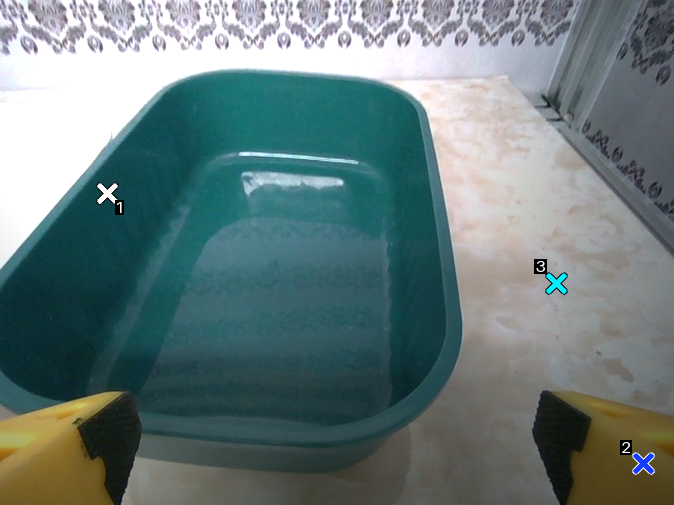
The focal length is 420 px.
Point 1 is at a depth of 204mm.
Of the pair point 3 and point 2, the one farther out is point 3.
